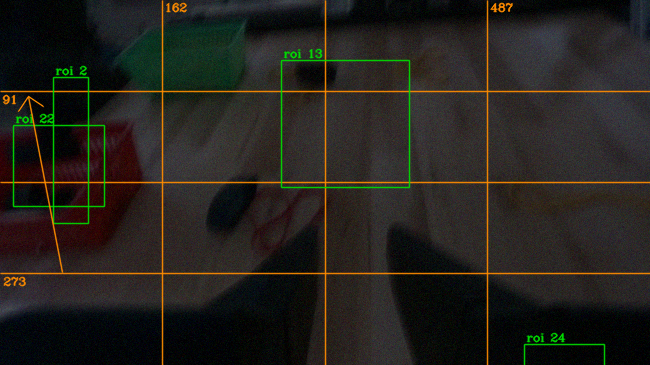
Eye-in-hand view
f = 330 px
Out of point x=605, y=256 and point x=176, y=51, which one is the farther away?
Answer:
point x=176, y=51
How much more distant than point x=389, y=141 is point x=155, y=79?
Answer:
94 mm
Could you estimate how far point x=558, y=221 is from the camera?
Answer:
241 mm
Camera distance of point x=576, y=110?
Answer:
335 mm
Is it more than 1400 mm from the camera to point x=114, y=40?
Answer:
yes
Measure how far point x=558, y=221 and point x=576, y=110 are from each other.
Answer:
165 mm
